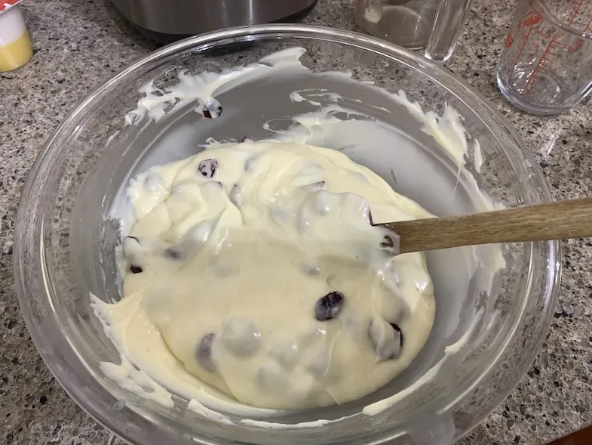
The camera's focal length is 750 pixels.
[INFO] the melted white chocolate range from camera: 383 mm.
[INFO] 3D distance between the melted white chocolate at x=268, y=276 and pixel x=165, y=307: 54 mm.
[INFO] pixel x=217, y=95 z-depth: 425 mm.
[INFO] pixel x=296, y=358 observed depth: 363 mm.
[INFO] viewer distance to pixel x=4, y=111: 441 mm.
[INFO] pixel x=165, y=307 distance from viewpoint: 377 mm.
